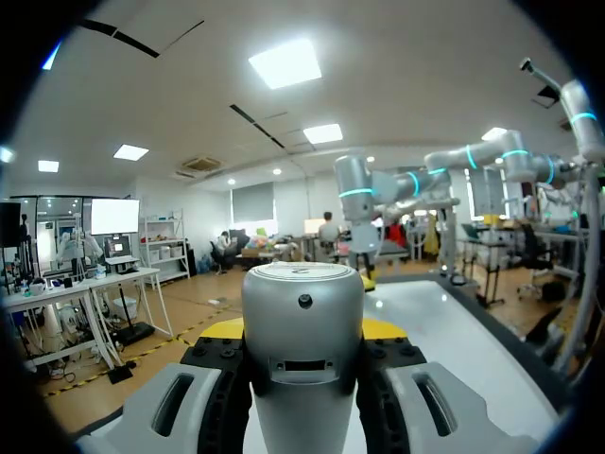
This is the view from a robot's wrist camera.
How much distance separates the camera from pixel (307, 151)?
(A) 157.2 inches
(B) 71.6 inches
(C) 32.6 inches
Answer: (A) 157.2 inches
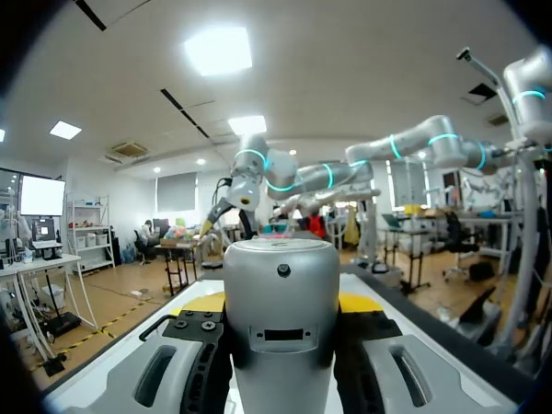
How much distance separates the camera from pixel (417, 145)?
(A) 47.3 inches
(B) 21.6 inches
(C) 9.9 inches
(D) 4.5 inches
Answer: (B) 21.6 inches
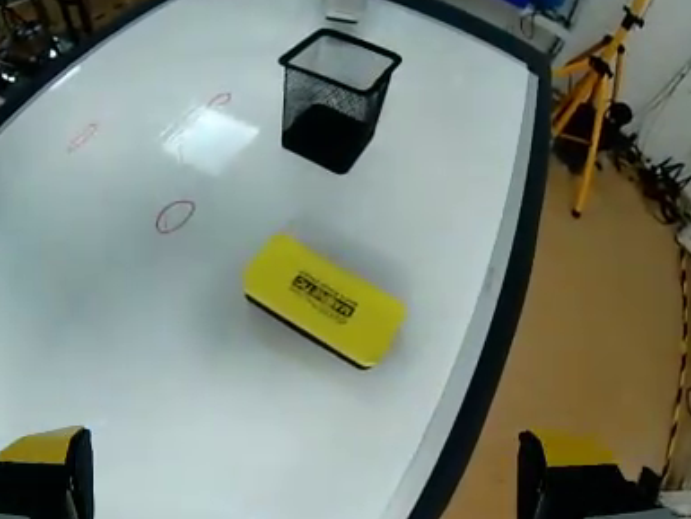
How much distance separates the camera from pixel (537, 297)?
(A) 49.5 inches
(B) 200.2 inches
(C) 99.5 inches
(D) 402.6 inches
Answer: (A) 49.5 inches
